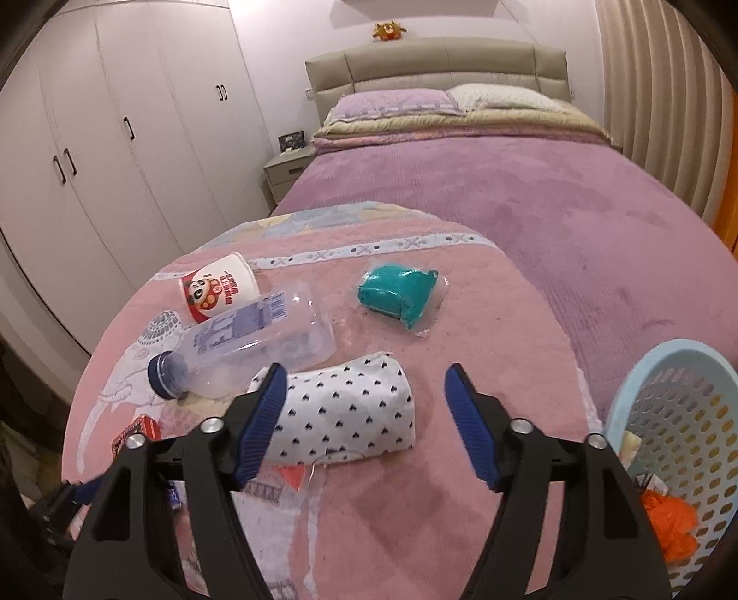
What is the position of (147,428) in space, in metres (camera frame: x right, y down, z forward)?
(-0.177, 0.102, 0.158)

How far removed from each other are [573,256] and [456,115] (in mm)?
1033

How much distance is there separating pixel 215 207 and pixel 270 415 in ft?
5.303

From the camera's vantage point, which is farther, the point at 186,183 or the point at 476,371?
the point at 186,183

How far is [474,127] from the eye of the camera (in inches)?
43.69

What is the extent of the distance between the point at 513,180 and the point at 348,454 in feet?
2.867

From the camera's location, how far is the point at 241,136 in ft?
5.070

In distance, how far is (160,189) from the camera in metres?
0.958

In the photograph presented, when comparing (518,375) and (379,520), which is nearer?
(379,520)

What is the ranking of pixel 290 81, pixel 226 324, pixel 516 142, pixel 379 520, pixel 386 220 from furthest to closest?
1. pixel 290 81
2. pixel 516 142
3. pixel 386 220
4. pixel 226 324
5. pixel 379 520

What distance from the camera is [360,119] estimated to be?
121.8 centimetres

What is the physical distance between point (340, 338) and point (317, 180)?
94.7cm

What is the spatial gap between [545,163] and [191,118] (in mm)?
1689

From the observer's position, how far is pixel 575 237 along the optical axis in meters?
0.501

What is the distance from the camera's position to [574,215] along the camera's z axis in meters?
0.556

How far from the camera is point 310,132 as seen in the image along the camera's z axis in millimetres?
1871

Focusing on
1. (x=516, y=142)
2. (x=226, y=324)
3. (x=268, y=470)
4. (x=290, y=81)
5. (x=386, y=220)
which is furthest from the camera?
(x=290, y=81)

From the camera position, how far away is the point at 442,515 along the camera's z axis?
110 mm

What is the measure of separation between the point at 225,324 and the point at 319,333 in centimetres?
6.9

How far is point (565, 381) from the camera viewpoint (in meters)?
0.140

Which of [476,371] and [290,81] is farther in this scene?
[290,81]

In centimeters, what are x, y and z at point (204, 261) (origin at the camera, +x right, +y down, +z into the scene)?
(-22.2, -5.2, 33.4)

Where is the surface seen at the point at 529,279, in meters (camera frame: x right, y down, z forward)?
(0.283, -0.037, 0.446)
